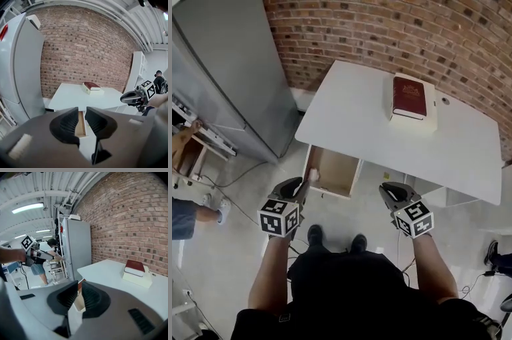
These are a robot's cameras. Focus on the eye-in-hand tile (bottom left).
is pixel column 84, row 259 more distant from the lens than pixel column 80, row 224 yes
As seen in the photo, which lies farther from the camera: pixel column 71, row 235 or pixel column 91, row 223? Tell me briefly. My answer is pixel column 91, row 223.
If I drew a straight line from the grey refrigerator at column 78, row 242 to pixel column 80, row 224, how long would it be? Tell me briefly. About 36.8 cm.
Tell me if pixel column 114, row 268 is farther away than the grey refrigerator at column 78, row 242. no
